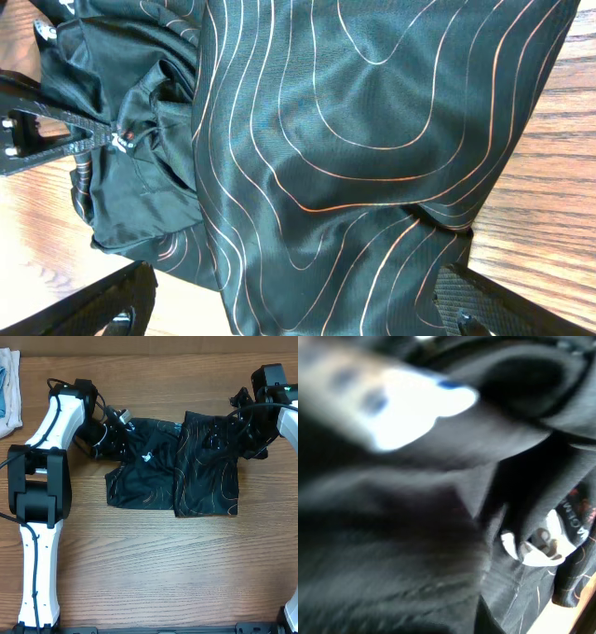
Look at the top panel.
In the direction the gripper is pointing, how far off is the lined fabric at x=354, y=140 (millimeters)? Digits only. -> 60
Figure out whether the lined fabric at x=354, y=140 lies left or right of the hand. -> right
